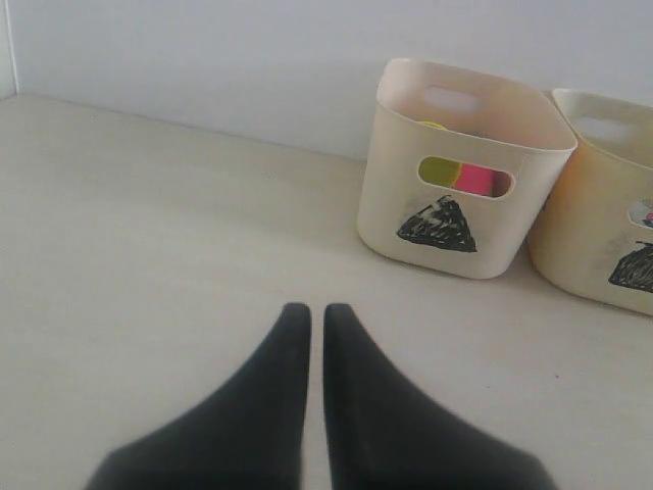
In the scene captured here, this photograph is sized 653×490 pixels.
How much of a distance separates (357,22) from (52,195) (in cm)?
38.1

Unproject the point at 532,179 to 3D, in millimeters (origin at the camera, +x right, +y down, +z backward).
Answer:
(170, -35, -413)

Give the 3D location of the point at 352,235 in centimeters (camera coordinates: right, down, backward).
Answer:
(2.9, 1.3, -51.8)

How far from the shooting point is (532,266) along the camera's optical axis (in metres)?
0.524

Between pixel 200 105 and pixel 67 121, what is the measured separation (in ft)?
0.532

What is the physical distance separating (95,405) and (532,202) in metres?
0.364

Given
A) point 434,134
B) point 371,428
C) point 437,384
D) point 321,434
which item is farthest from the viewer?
point 434,134

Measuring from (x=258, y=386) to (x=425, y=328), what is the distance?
0.357 m

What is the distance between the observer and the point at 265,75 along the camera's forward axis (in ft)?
2.090

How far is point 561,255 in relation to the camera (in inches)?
19.33

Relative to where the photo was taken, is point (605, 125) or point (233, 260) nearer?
point (233, 260)

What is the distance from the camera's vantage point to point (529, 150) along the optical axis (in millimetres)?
396

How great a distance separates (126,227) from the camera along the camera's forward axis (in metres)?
0.466

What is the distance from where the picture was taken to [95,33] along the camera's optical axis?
63.4 cm

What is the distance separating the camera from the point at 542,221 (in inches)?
20.40

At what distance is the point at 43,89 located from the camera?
681 millimetres

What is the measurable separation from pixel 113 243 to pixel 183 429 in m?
0.413

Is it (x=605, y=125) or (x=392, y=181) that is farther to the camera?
(x=605, y=125)

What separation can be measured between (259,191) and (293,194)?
1.51 inches

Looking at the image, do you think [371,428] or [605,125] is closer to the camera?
[371,428]

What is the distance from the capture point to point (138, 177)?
546 mm

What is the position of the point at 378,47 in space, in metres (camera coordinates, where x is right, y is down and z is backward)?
(0.064, -0.210, -0.607)

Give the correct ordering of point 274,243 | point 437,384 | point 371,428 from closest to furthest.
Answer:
point 371,428, point 437,384, point 274,243
